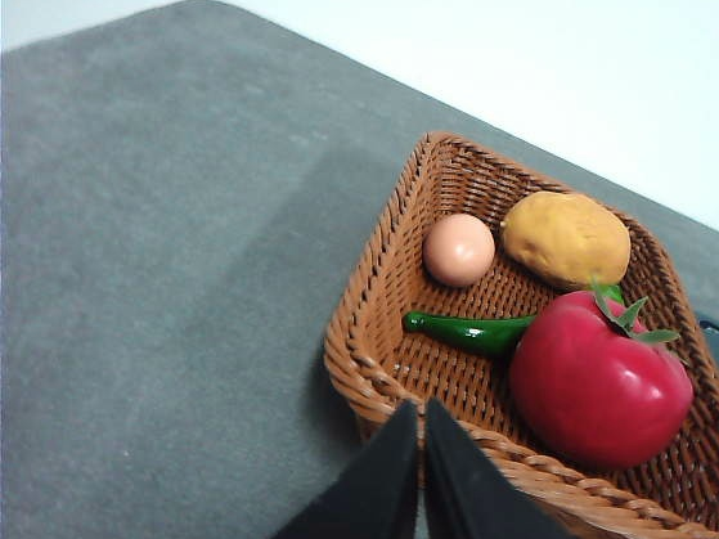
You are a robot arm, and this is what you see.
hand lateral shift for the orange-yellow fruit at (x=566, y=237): right by 4in
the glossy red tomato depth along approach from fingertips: 4in
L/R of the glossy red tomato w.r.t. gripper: right
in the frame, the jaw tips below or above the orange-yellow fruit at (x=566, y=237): below
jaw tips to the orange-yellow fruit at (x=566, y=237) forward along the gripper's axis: 10in
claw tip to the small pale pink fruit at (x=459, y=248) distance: 9in
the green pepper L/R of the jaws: right
